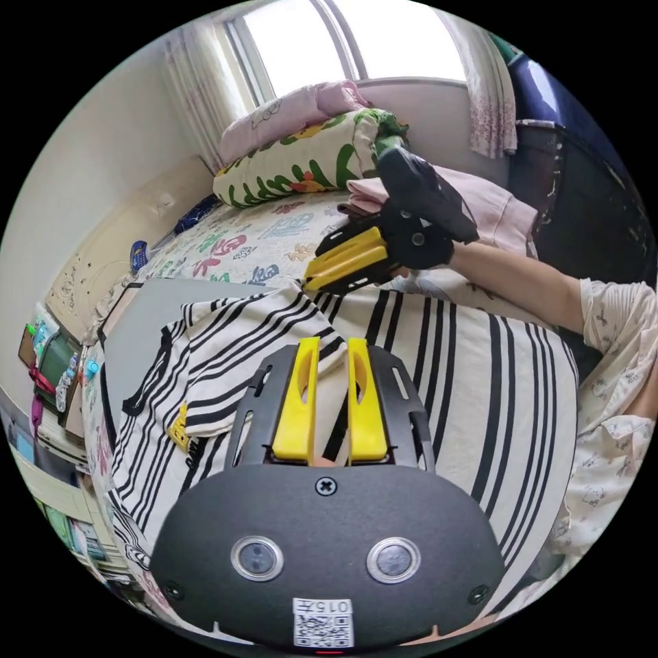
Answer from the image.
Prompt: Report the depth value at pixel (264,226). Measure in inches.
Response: 31.4in.

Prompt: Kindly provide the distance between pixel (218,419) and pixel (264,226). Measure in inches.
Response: 33.3in.

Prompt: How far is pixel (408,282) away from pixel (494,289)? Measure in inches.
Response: 7.6in.

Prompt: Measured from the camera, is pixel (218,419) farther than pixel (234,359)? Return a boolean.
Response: False

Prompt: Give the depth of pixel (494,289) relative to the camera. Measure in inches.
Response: 12.3in.

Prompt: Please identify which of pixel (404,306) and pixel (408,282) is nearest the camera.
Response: Pixel (404,306).

